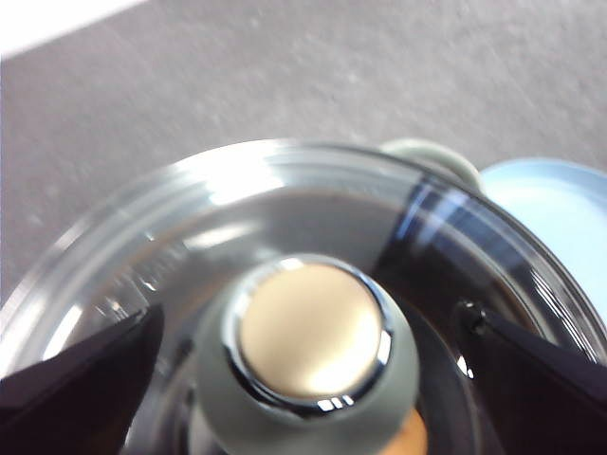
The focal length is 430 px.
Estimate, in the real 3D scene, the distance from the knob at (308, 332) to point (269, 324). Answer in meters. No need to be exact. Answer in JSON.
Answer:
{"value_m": 0.01}
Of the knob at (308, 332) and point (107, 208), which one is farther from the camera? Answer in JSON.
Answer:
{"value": "point (107, 208)"}
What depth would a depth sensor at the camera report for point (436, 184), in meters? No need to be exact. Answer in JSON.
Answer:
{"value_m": 0.22}
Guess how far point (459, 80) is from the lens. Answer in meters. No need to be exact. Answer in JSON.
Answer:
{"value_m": 0.48}
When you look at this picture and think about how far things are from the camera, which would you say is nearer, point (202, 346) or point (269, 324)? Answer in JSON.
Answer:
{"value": "point (269, 324)"}
